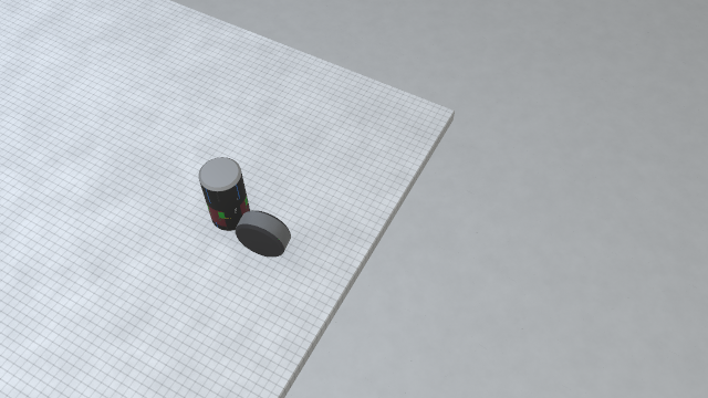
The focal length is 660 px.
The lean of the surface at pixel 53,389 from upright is 90°.
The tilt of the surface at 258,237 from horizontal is 89°.
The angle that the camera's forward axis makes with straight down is 35°.
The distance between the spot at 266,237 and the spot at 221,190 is 10 cm.
